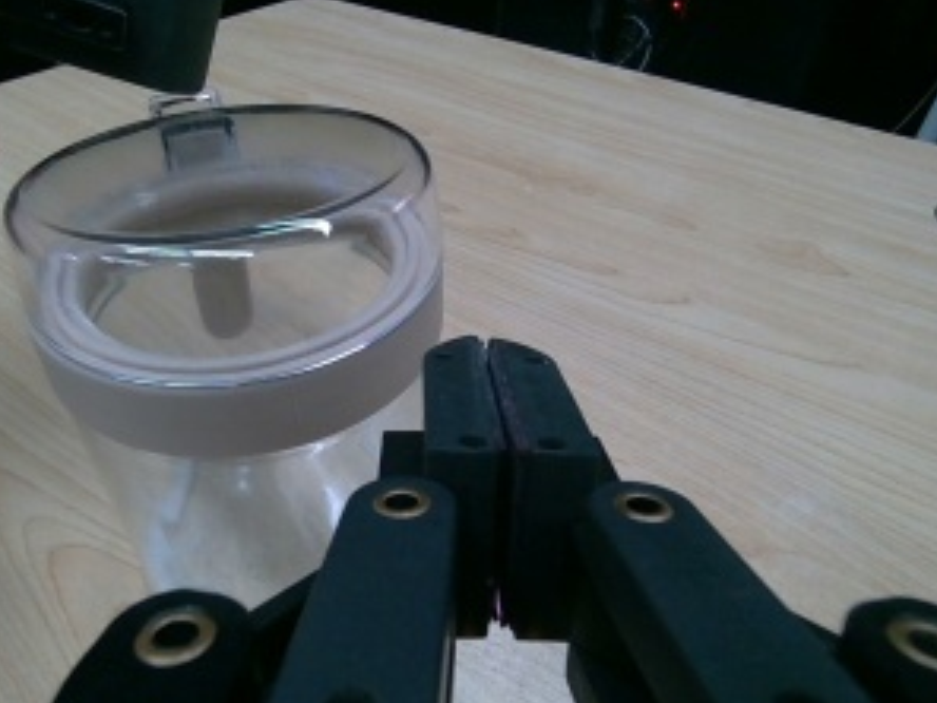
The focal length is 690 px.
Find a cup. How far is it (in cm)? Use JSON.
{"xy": [238, 185], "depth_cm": 15.5}
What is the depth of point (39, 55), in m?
0.143
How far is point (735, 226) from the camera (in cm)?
32.2
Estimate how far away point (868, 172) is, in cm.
36.1
